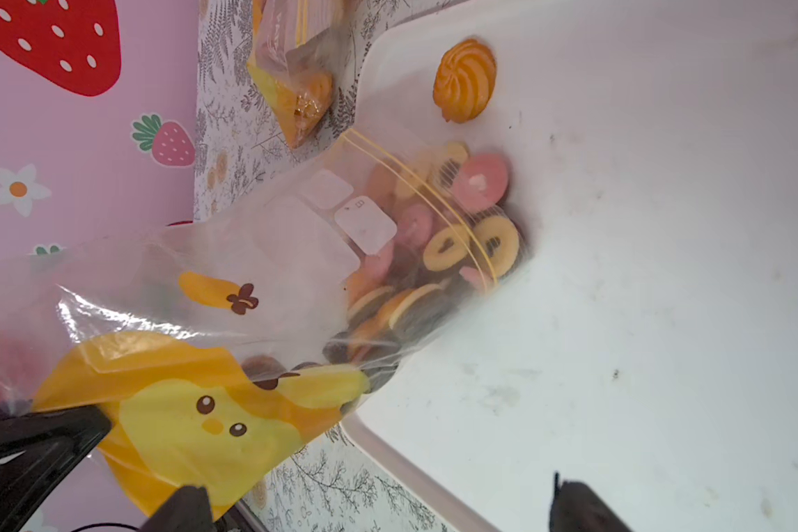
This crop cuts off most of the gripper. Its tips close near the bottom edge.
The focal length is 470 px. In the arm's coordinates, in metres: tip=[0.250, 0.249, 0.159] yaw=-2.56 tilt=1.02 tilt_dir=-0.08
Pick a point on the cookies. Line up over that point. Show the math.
Cookies: pixel (441, 251)
Where the gripper would land: (674, 412)
Error right in the picture ≈ -0.083 m
Error up in the picture ≈ 0.062 m
Picture right, in the arm's axes = (cos(yaw), sin(yaw)) = (cos(-2.56), sin(-2.56)) = (-0.836, -0.549)
Picture up, in the arm's axes = (-sin(yaw), cos(yaw)) = (0.549, -0.836)
Move = error right × picture right + error up × picture up = -0.083 × (-0.836, -0.549) + 0.062 × (0.549, -0.836) = (0.103, -0.006) m
Goal = tip + move = (0.250, 0.249) + (0.103, -0.006) = (0.353, 0.243) m
Length of the move = √(0.103² + (-0.006)²) = 0.103 m
Lined up before moving (within 0.02 m)? 0.103 ≥ 0.02, so no
